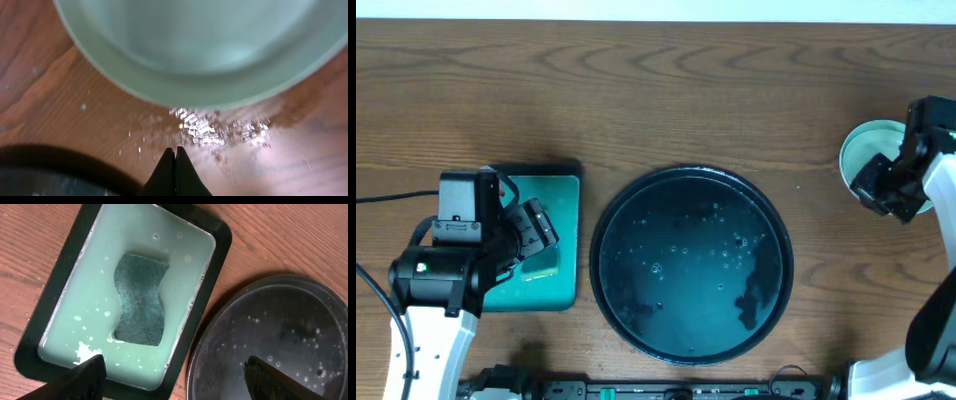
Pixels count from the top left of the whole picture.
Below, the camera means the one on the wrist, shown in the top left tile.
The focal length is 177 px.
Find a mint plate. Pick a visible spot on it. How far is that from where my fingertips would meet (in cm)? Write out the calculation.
Where the fingertips would meet: pixel (171, 161), depth ~ 9.5 cm
Mint plate: pixel (201, 49), depth ~ 14.6 cm
Ahead = object depth - fingertip depth = 14.6 - 9.5 = 5.1 cm
Right of the fingertips ~ 2.4 cm
Down from the fingertips ~ -7.5 cm
Total distance = sqrt(ahead**2 + right**2 + down**2) = sqrt(5.1**2 + 2.4**2 + (-7.5)**2) = 9.4 cm
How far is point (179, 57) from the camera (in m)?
0.150
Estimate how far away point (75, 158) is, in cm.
21.5
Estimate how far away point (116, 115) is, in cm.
18.6
